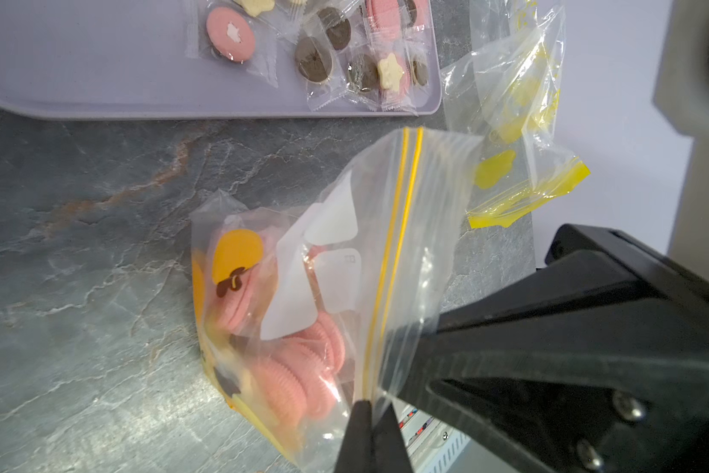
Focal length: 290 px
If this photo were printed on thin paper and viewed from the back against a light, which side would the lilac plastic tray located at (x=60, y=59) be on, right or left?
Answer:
right
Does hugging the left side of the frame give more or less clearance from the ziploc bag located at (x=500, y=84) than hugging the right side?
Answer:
more
